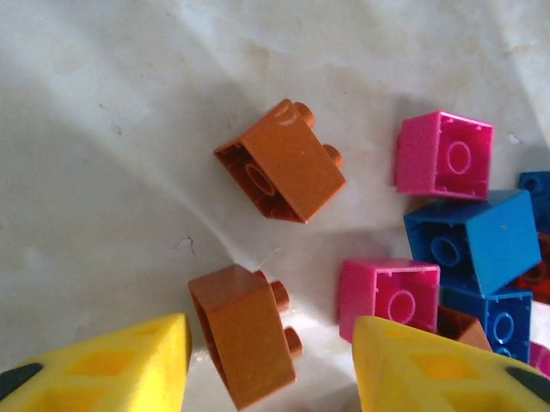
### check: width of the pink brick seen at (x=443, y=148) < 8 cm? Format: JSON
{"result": true}

